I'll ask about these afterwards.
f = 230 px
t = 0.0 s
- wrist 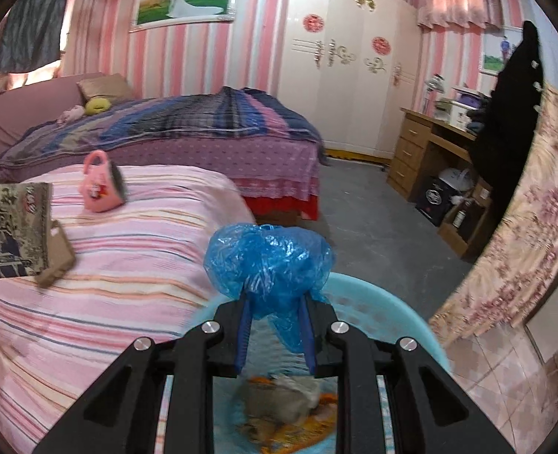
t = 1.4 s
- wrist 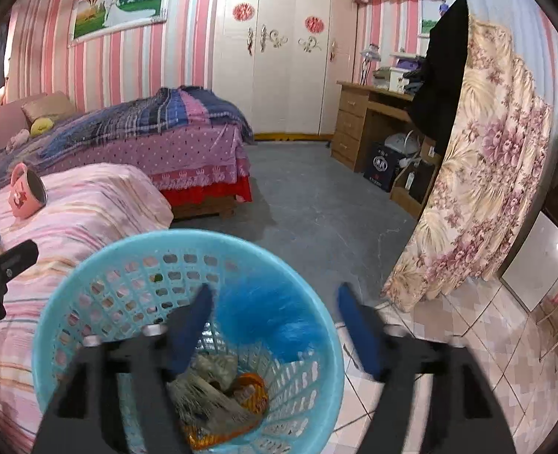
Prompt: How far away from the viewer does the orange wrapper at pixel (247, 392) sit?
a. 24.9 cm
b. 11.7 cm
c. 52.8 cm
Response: a.

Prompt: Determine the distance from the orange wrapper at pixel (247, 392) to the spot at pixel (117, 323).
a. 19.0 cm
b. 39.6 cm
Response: a.

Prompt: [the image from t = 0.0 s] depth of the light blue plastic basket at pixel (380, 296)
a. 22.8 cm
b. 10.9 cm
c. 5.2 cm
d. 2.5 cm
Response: a.

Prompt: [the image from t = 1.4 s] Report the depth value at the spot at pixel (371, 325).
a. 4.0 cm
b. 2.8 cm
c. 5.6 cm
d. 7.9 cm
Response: d.

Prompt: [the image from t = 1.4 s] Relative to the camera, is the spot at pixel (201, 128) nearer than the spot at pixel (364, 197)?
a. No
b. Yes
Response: b.

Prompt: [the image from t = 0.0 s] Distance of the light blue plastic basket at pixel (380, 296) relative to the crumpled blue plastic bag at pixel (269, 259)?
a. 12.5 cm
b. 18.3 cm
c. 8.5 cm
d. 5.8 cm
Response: b.

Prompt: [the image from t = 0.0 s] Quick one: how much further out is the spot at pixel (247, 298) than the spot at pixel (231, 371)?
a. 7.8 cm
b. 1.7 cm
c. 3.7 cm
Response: c.

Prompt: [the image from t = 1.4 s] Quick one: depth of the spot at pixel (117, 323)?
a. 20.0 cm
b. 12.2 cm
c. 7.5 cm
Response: a.

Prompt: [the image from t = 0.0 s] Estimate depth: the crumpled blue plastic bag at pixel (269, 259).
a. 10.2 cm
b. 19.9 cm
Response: a.

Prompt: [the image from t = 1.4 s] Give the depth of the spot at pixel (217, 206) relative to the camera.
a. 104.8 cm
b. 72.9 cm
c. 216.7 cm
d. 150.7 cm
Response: a.

